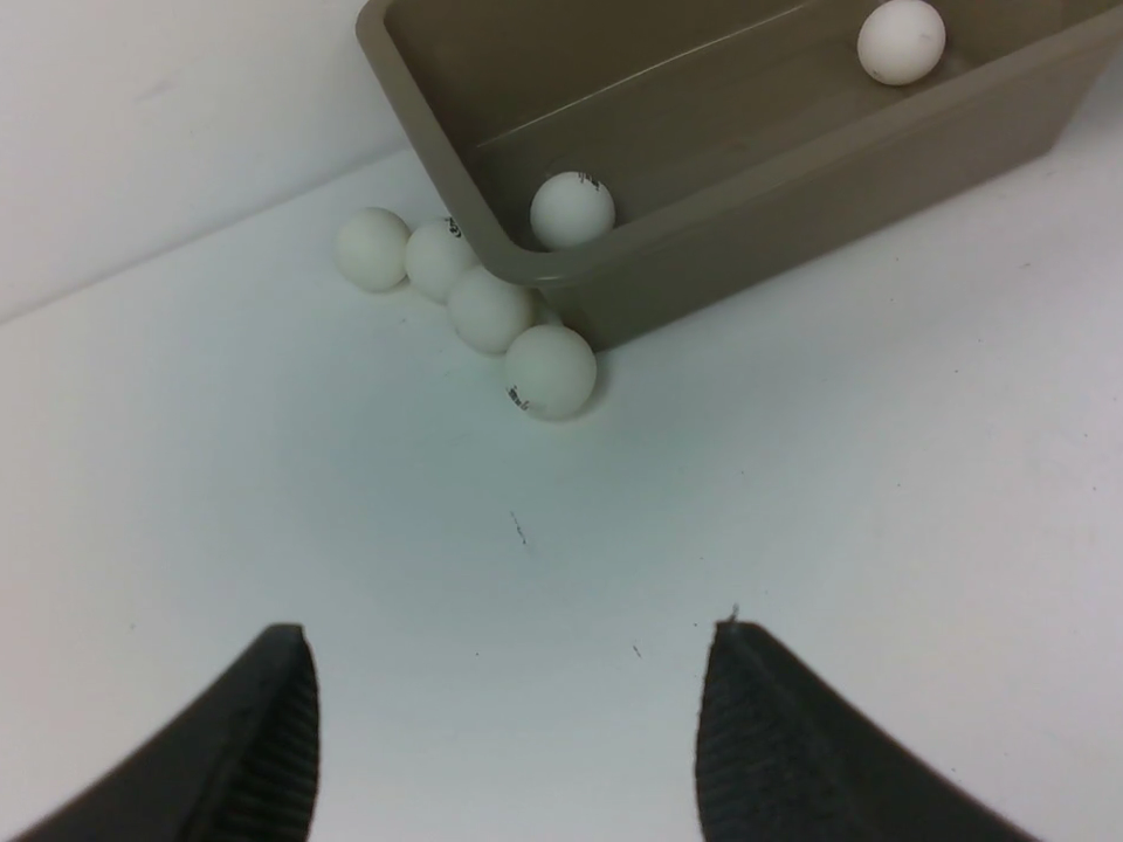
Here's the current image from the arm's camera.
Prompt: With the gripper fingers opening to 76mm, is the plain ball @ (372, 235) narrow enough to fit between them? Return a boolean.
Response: true

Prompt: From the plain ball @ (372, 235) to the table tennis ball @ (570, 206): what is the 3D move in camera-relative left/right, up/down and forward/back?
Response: right 91mm / up 4mm / back 45mm

